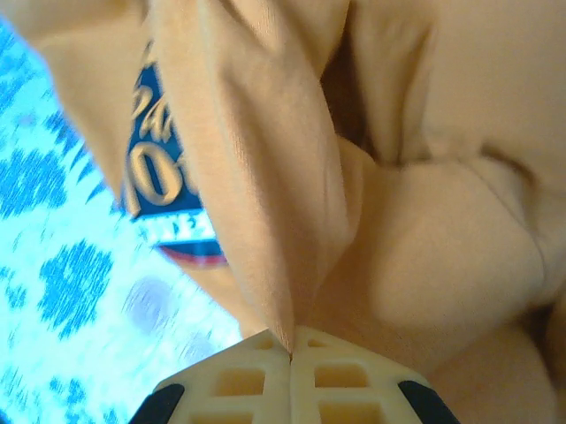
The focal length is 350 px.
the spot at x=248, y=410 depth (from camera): 5.8 cm
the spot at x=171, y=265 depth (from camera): 21.1 cm
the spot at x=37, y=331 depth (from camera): 22.3 cm
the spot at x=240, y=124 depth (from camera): 8.1 cm
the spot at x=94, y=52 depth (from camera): 25.3 cm
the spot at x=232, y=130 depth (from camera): 8.1 cm
